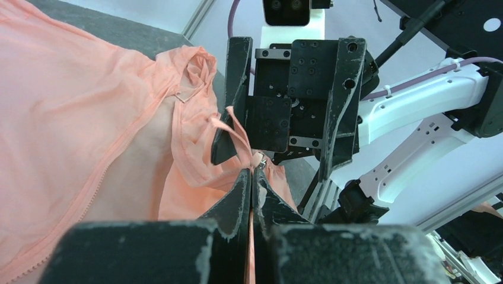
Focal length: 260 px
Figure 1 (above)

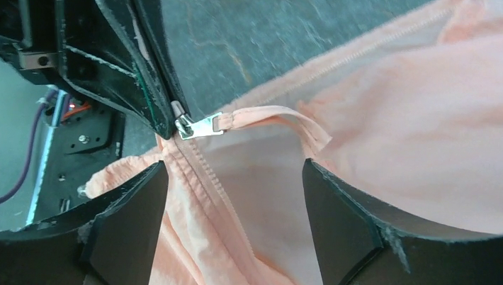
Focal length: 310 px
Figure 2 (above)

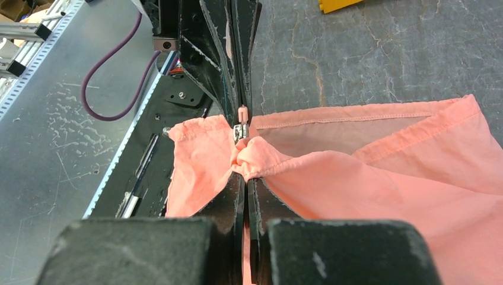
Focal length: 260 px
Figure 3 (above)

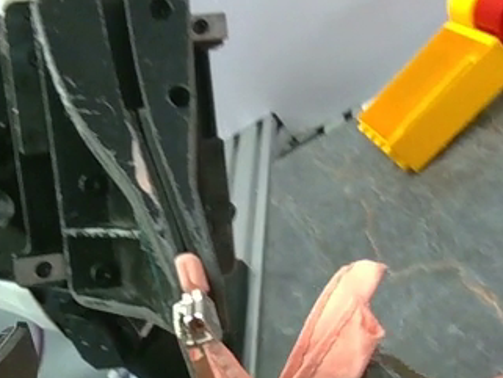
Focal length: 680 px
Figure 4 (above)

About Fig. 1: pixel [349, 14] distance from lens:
72.2 centimetres.
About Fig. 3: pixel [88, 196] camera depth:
39.5 centimetres.
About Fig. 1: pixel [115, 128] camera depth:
38.5 centimetres.
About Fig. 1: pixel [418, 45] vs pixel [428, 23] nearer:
Pixel [428, 23].
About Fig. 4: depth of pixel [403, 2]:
63.9 centimetres.
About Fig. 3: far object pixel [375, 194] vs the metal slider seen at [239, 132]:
Pixel [375, 194].
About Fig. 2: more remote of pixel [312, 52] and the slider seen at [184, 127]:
Pixel [312, 52].
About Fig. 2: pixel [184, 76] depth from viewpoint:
37.8 centimetres.
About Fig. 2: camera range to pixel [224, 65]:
36.3 centimetres.
